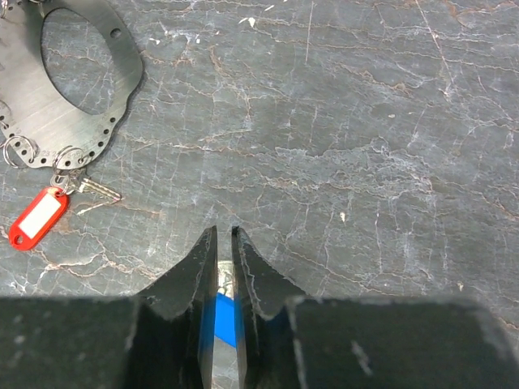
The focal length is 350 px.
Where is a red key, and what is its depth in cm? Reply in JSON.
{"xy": [39, 219], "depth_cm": 23.4}
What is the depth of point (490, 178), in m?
0.206
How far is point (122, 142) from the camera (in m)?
0.245
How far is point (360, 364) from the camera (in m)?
0.029
